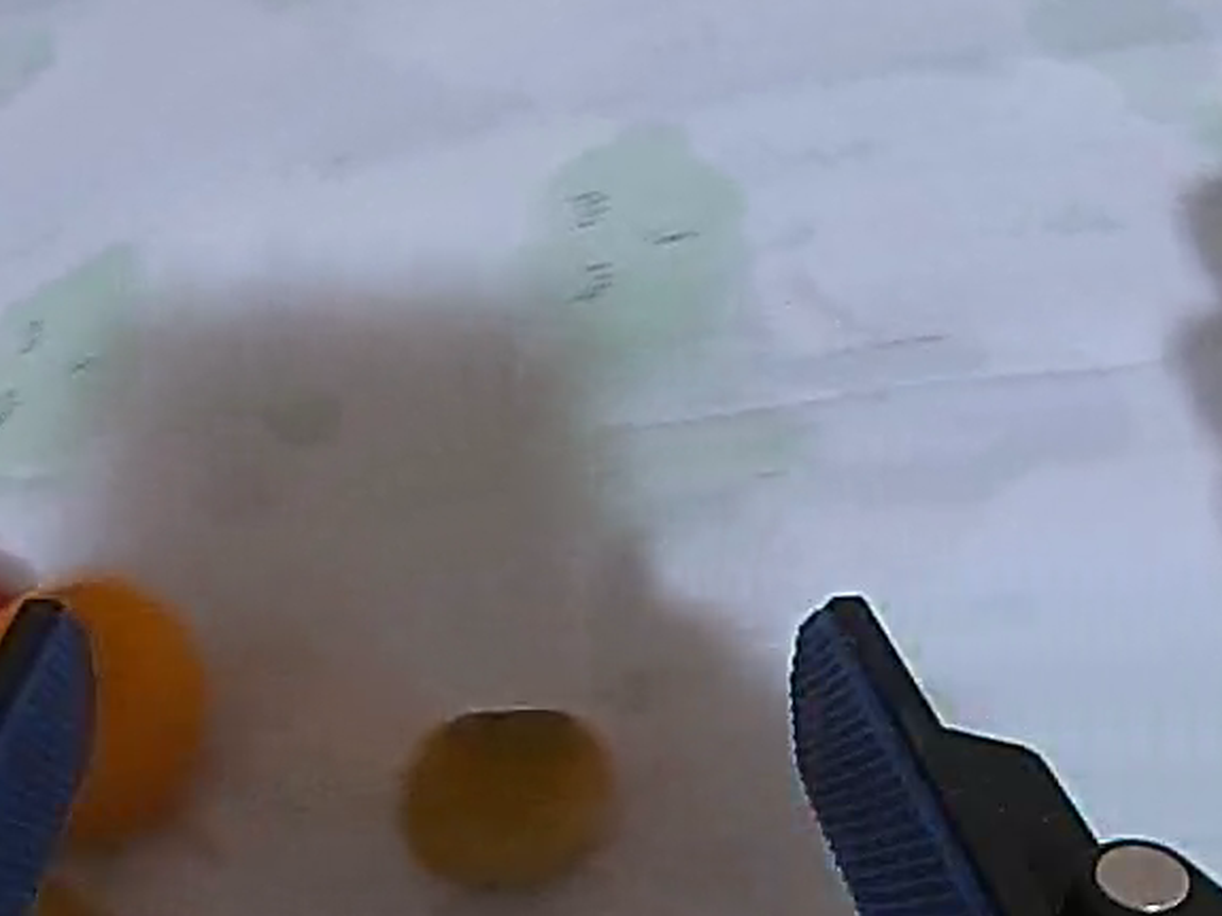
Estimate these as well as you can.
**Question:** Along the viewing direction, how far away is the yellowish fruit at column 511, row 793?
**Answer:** Roughly 15.9 cm from the viewpoint.

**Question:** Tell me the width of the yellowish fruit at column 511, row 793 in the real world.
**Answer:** Something like 2.7 cm.

